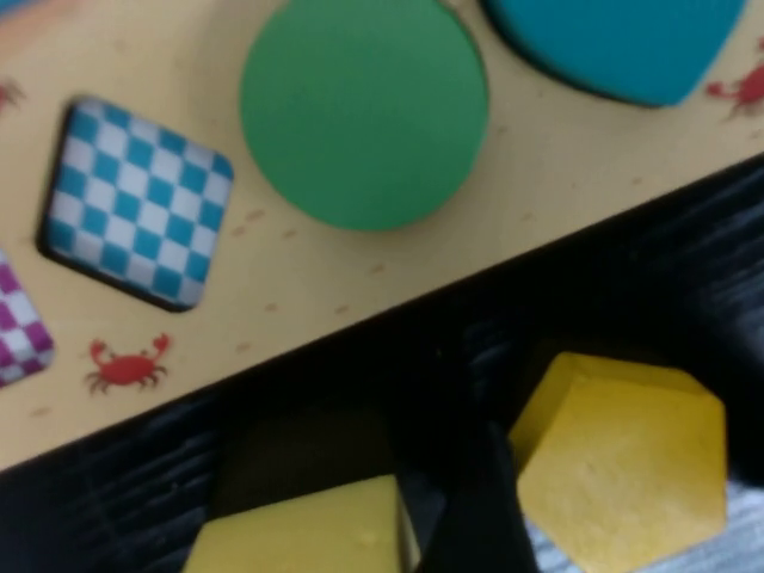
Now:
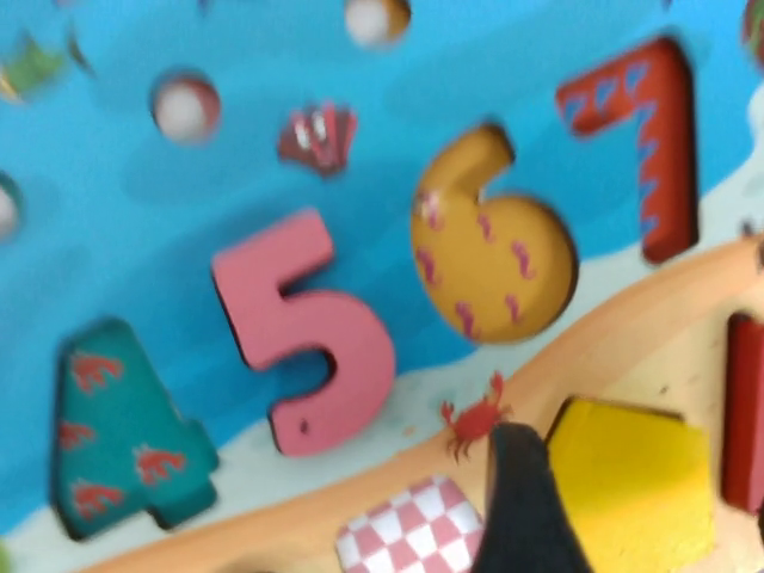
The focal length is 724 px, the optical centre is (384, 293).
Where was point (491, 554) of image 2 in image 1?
on the gripper
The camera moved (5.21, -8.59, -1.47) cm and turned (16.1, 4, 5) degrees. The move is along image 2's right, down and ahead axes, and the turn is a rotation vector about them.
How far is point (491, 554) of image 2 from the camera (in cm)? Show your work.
Match in image 1: it moves with the camera, so can't triangulate
Estimated depth ≈ 7.5 cm
